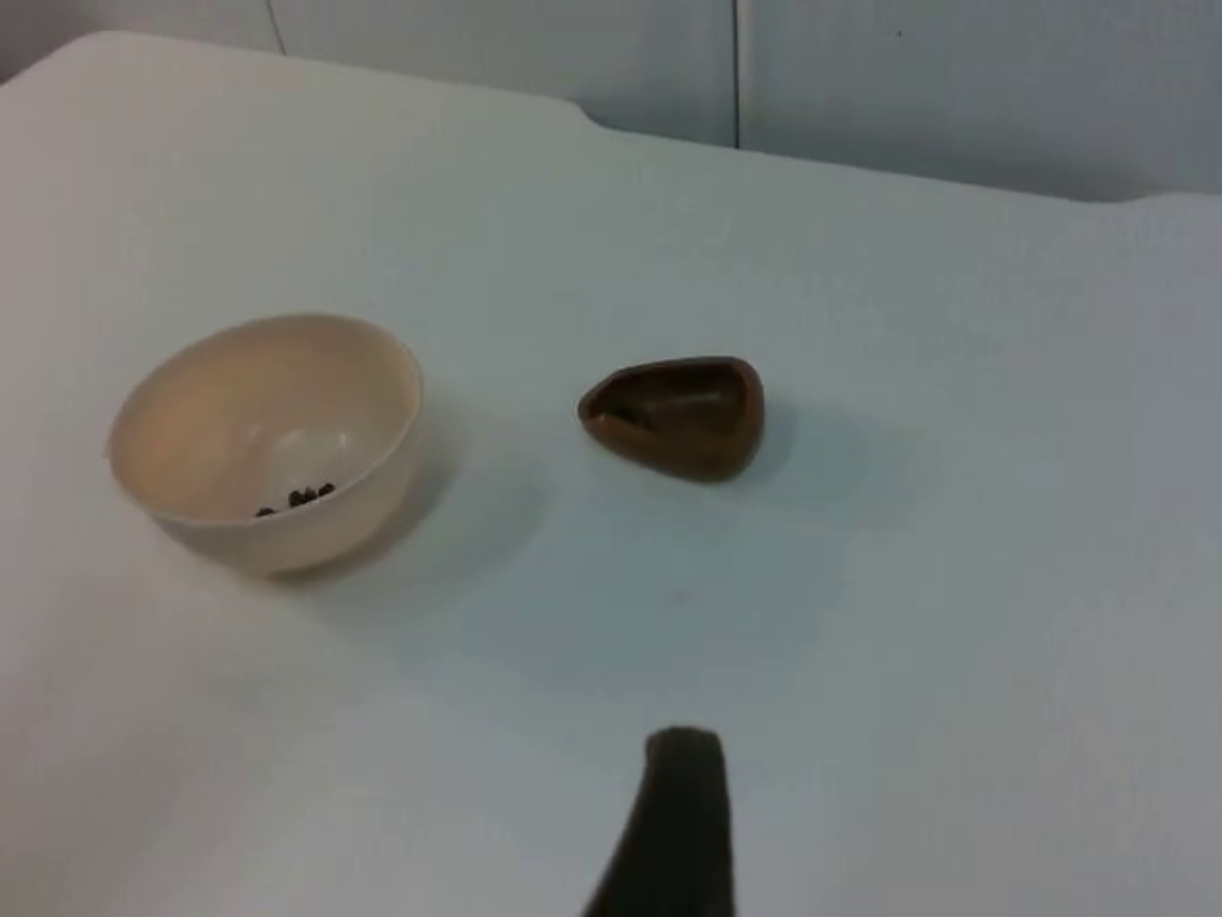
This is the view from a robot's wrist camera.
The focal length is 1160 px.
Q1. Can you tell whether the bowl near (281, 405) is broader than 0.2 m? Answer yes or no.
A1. no

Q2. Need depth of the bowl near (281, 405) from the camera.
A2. 0.608 m

